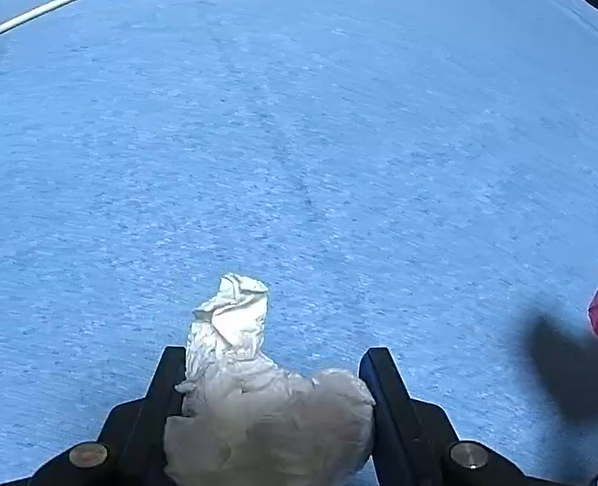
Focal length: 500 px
Which is at a greater distance from the camera, the surface at x=366, y=249 or the surface at x=502, y=76?

The surface at x=502, y=76

Tell me the distance from the camera to the surface at x=78, y=111.

Approximately 12.5 inches

What depth does the camera see the surface at x=477, y=418 at?

Approximately 7.5 inches

Looking from the camera, how much further away is the surface at x=342, y=200 than the surface at x=153, y=456?

Approximately 7.5 inches

The surface at x=290, y=123 is how far from the camera?

Approximately 12.1 inches

Based on this photo, what's the distance between the surface at x=290, y=123 and the surface at x=477, y=418?

Approximately 8.0 inches

